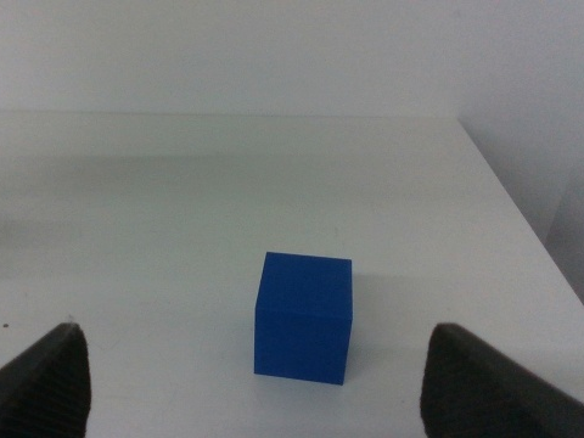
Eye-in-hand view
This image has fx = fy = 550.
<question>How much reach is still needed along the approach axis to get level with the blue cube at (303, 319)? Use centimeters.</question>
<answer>14.3 cm</answer>
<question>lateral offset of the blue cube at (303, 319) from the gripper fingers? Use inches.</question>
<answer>Right 1.2 in</answer>
